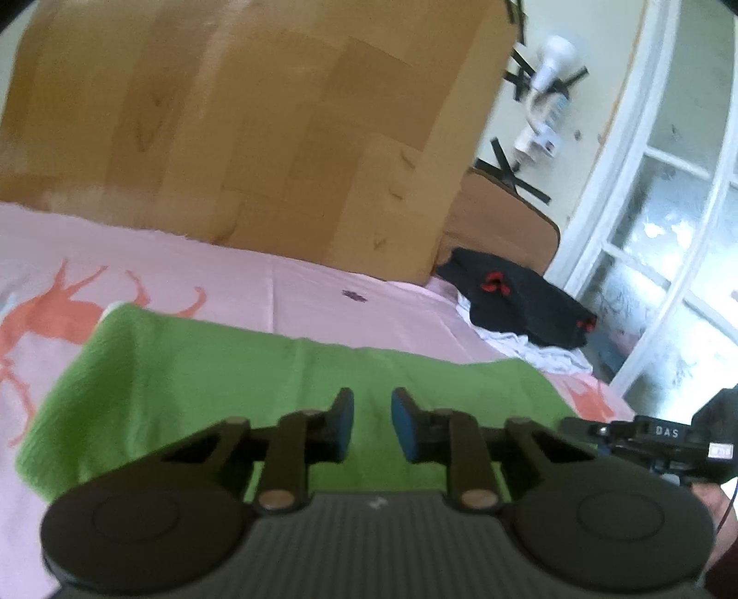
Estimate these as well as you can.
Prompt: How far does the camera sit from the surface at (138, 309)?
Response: 0.171 meters.

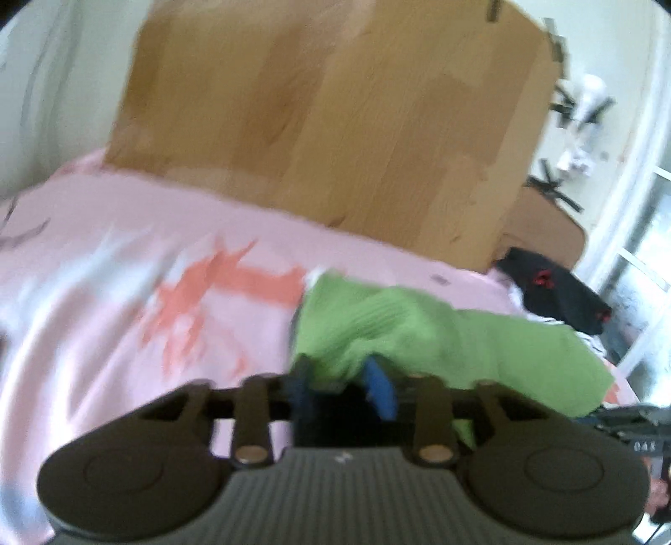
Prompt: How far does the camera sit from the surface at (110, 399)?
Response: 0.134 meters.

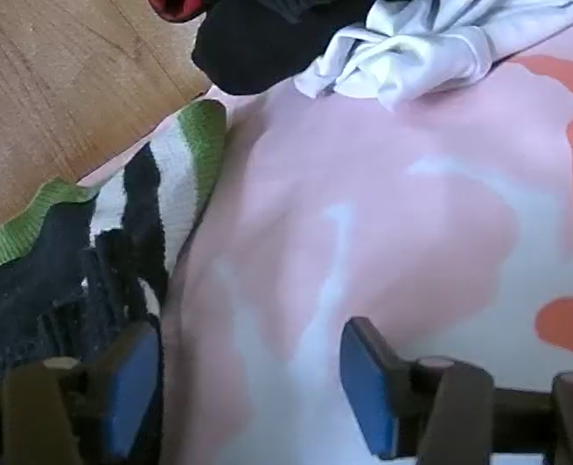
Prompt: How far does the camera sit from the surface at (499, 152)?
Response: 0.174 meters.

